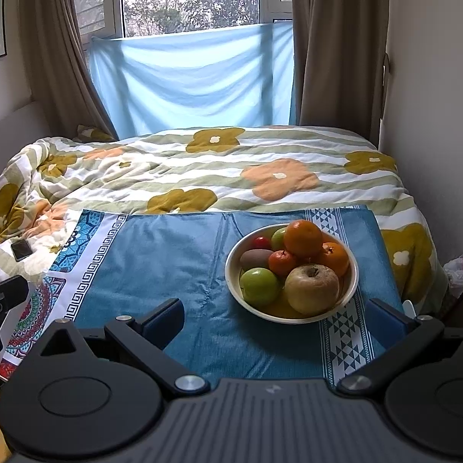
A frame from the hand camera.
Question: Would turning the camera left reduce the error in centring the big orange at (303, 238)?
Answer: no

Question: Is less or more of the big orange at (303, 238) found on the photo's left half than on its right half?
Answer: less

